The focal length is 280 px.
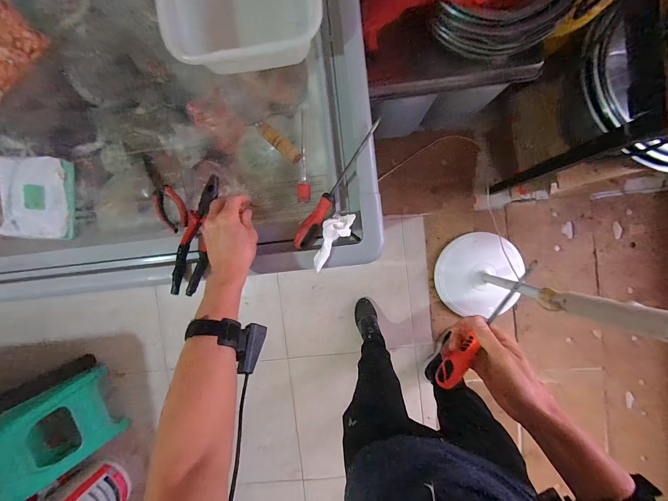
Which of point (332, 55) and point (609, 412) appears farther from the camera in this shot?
point (609, 412)

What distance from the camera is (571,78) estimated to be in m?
0.928

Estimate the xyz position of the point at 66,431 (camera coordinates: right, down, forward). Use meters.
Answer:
(-1.145, 0.776, 1.214)

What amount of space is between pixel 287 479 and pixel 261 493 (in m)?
0.122

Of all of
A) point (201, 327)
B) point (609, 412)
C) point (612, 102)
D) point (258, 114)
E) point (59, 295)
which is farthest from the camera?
point (609, 412)

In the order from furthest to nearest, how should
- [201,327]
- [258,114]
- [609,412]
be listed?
[609,412], [258,114], [201,327]

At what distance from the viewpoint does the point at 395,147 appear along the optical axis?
3.961 feet

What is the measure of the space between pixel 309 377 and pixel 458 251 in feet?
2.973

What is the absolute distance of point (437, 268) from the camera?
124.7 centimetres

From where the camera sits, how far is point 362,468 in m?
0.517

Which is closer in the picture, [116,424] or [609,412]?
[609,412]

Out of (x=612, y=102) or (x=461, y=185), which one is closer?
(x=612, y=102)

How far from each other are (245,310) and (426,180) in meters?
0.989

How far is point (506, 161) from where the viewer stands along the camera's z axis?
114.3 cm

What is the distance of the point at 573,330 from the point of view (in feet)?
3.841

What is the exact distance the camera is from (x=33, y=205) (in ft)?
1.528

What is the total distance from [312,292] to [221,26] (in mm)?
1037

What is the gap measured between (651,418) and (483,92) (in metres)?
1.498

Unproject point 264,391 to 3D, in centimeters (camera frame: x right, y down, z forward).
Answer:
(-32.8, 66.4, 133.2)

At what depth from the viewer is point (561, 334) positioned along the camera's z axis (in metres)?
1.187

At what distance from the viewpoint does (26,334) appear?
1.005 m

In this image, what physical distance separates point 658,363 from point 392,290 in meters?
1.084

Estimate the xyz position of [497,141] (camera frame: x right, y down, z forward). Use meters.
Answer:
(0.646, -0.431, 1.124)
